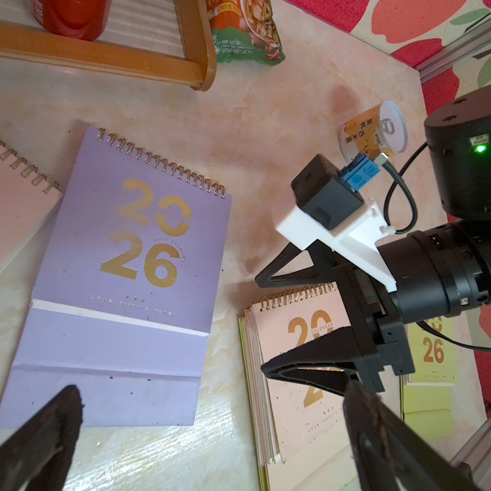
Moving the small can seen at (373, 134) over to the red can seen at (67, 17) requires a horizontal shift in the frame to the left.
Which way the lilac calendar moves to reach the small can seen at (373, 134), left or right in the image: right.
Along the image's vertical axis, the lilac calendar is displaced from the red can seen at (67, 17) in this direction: down.
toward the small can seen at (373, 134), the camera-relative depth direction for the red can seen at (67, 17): farther
